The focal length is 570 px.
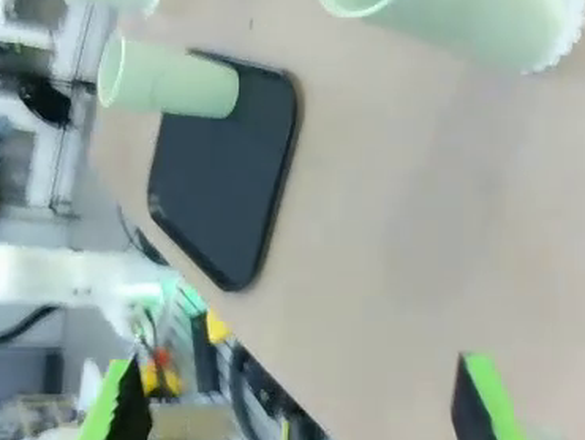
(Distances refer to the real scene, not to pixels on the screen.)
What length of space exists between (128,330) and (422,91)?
886 millimetres

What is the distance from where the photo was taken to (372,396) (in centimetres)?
48.1

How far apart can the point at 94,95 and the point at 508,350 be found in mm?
4278

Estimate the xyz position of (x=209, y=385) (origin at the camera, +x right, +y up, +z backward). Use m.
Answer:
(-0.146, -0.293, -0.984)

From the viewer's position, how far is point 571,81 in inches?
13.85

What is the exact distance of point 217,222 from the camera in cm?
71.1

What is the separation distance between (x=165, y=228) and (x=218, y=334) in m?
0.23

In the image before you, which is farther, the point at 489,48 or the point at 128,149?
the point at 128,149

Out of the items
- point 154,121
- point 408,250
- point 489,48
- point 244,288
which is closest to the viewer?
point 489,48

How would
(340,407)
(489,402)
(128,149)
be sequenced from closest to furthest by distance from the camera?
(489,402) → (340,407) → (128,149)

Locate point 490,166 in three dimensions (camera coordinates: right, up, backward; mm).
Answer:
(146, 38, -404)

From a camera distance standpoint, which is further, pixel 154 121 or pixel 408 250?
pixel 154 121

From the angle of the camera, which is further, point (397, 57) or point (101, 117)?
point (101, 117)

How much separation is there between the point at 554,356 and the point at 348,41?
348mm

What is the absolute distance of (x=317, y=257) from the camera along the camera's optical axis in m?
0.56

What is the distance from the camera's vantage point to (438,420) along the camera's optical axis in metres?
0.42

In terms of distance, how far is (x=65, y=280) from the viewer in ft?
3.46

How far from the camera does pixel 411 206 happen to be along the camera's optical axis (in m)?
0.46

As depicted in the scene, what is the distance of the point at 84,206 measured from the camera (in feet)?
13.67

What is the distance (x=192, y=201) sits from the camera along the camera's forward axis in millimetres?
775

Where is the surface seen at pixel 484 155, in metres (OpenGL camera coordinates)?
(0.142, 0.047, -0.407)

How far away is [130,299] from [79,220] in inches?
133.36

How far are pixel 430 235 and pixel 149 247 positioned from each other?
82.3 cm
